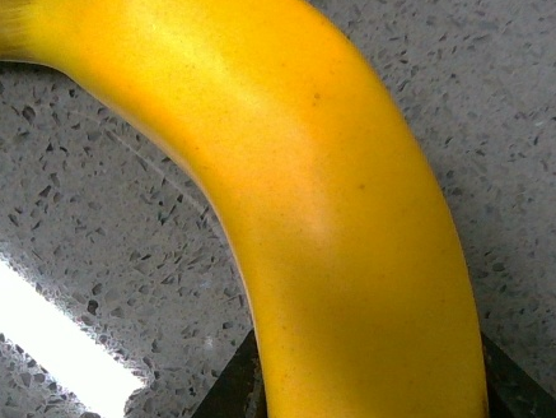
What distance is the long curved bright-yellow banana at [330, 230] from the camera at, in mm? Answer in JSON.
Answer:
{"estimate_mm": 66}
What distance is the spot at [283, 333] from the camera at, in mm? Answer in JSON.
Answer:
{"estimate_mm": 69}
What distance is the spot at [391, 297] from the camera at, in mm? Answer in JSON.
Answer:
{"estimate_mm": 66}
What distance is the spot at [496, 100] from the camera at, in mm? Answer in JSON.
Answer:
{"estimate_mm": 127}
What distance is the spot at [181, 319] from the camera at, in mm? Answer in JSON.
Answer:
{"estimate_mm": 109}
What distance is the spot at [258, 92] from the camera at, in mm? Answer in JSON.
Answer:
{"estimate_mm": 70}
